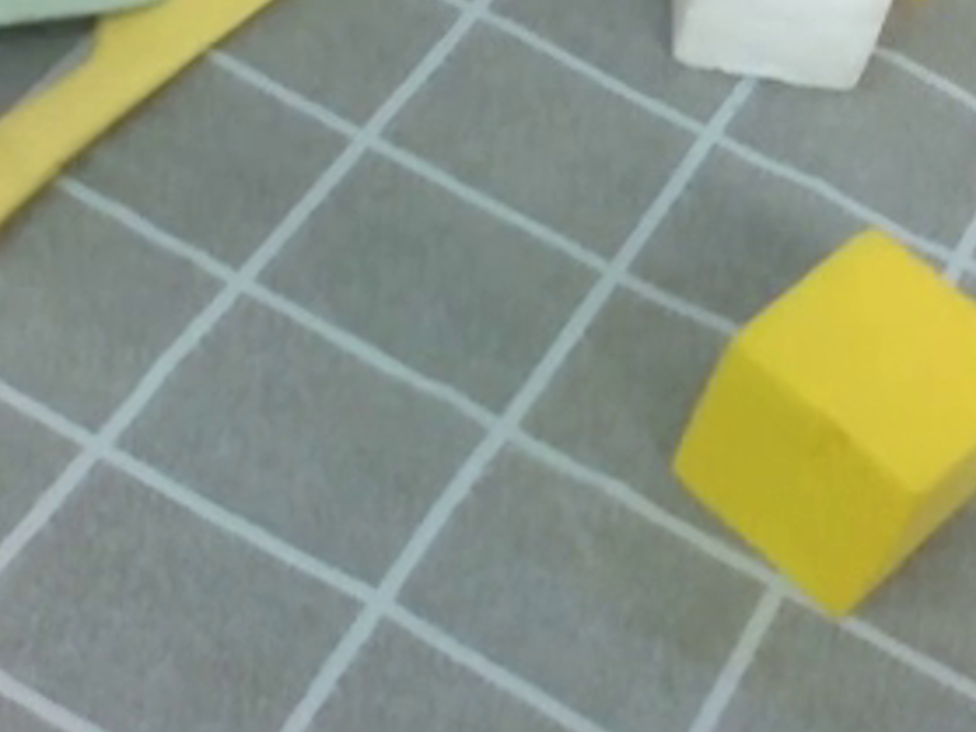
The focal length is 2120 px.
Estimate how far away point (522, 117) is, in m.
0.371
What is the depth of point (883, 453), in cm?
29.5
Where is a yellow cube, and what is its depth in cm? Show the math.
Location: (865, 401)
Edges: (748, 537), (960, 295)
Size in the image = √((960 − 748)² + (537 − 295)²) = 322 px
True size ≈ 4.8 cm
Distance from the camera = focal length × true size / size in the image = 2120 × 4.8 / 322 = 31.6 cm
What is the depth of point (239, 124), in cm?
35.8
